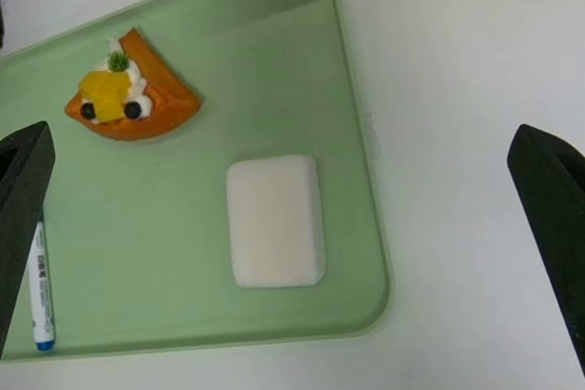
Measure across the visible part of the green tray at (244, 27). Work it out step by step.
Physical span ≈ 27.1 cm
Opposite edges: (132, 6), (196, 346)
Span in the image = √((196 - 132)² + (346 - 6)²) = 346 px
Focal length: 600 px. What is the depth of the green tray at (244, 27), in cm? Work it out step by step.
Depth = focal length × physical span / span in the image = 600 × 27.1 / 346 = 47.0 cm
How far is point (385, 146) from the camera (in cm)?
39.1
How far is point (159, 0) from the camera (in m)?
0.471
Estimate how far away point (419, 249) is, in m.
0.378
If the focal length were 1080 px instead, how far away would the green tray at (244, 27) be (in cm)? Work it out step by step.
Depth = focal length × physical span / span in the image = 1080 × 27.1 / 346 = 84.6 cm
